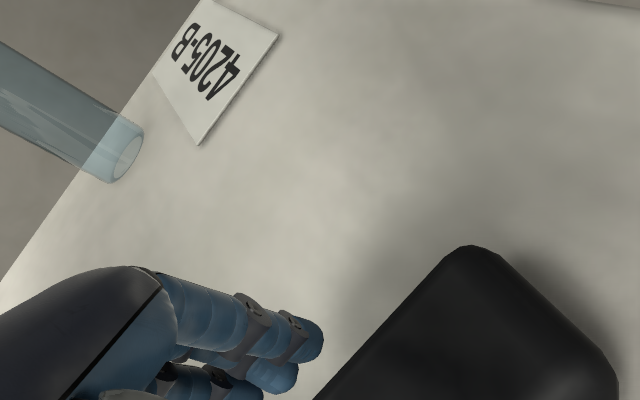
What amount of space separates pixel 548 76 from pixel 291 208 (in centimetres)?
14.9

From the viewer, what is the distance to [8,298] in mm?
657

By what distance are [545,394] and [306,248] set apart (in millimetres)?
159

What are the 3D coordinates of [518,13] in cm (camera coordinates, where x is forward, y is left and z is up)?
(25.3, -9.0, 8.4)

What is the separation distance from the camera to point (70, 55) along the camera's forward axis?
11.229 feet

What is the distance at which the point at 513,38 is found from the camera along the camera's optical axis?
24.8cm

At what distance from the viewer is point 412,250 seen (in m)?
0.230

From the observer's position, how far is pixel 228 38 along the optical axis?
519 millimetres

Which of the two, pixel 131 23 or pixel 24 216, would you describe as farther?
pixel 24 216

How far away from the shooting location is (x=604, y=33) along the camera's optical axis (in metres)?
0.213

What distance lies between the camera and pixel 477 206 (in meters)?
0.217

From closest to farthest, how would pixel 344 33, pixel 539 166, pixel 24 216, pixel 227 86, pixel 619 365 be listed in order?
pixel 619 365, pixel 539 166, pixel 344 33, pixel 227 86, pixel 24 216

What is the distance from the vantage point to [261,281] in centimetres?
29.8

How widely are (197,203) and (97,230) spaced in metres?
0.187

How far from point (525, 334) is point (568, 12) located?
147mm

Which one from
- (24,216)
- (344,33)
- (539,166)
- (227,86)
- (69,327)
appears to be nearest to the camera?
(69,327)

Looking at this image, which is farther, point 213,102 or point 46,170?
point 46,170

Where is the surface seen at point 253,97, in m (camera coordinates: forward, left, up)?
(0.423, 0.050, 0.077)

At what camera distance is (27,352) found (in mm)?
75

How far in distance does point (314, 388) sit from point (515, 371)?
10.7cm

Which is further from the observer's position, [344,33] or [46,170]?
[46,170]

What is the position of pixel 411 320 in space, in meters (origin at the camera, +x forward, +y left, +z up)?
(0.180, -0.029, -0.039)

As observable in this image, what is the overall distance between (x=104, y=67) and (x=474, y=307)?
12.278 ft
